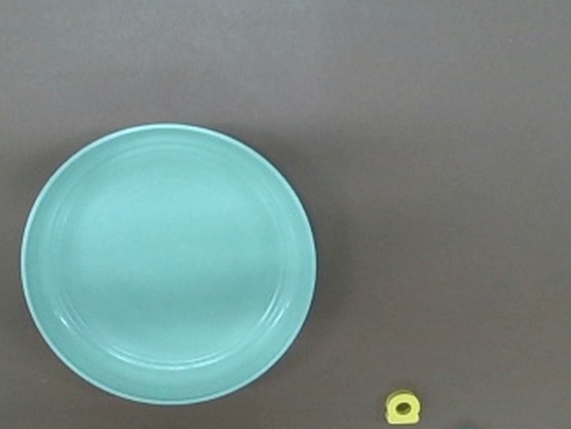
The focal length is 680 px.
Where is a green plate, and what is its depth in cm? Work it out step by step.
Location: (171, 257)
Endpoints: (21, 264), (315, 264)
Size in pixels = 315 − 21 = 294 px
Real size ≈ 19.8 cm
Distance from the camera = focal length × real size / size in pixels = 680 × 19.8 / 294 = 45.8 cm
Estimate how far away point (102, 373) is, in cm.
48.6
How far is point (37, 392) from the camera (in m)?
0.512
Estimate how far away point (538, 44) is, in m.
0.448
